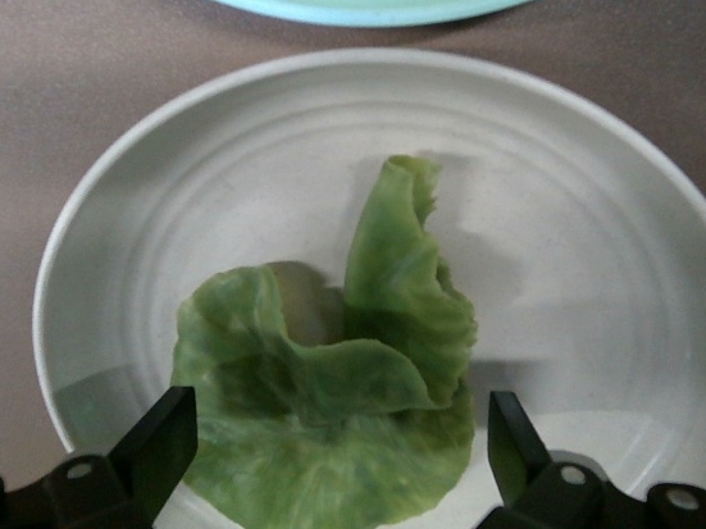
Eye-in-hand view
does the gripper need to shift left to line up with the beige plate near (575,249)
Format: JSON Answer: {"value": false}
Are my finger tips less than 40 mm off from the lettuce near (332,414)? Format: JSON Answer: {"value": true}
